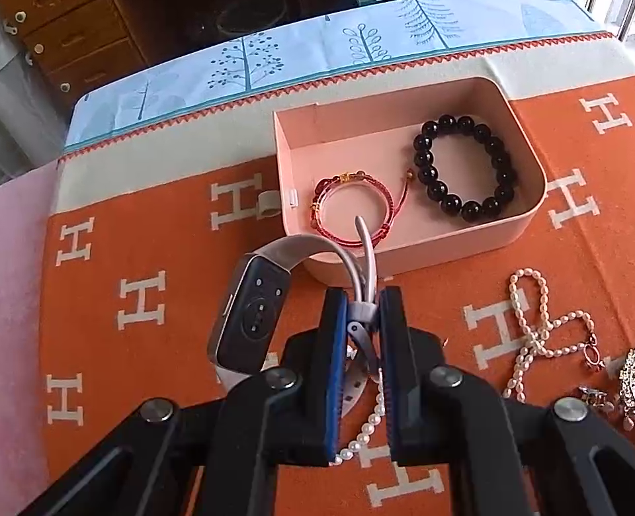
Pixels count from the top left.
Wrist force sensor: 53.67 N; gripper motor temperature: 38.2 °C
**Need depth of the pink tray located at column 514, row 228 from the camera. Use metres. Leave out the unit.**
0.240

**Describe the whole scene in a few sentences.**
A black gripper holds a smartwatch by its pale grey strap over an orange cloth patterned with light H shapes. Behind it, a pink tray holds a black bead bracelet and a red cord bracelet, and strands of white beads lie on the cloth. Wooden drawers stand in the background at the upper left.

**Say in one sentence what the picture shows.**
A robot gripper is holding a smartwatch near an open pink tray of bracelets on a patterned orange cloth.

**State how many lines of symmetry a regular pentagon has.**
A regular pentagon has five lines of symmetry.

**distance from camera to pixel column 395, row 3 (metres)? Leave out the unit.**
0.401

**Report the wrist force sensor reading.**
53.67 N

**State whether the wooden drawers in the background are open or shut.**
They are shut.

